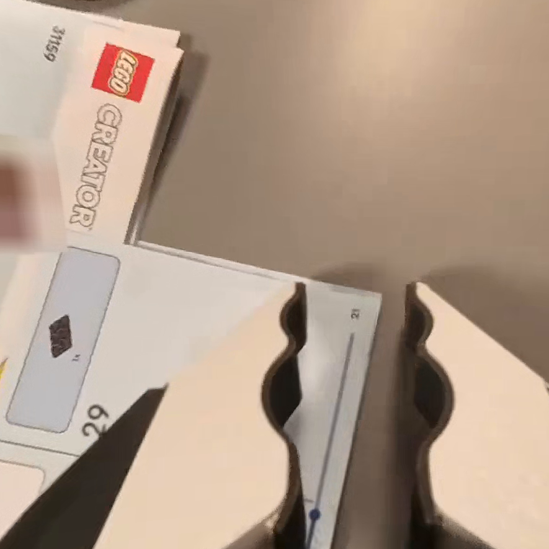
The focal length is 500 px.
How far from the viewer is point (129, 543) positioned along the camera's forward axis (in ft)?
0.220

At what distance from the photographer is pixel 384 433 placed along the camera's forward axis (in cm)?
14.7

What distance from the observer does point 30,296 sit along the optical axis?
0.549 ft

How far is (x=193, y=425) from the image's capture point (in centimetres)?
8.7

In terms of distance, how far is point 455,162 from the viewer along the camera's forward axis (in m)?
0.166

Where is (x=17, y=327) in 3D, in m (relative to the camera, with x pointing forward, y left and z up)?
(0.165, 0.074, -0.019)

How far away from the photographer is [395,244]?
0.532ft

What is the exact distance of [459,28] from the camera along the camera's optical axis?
178 millimetres

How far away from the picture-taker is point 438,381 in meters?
0.094

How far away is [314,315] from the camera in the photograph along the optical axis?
15.9 centimetres
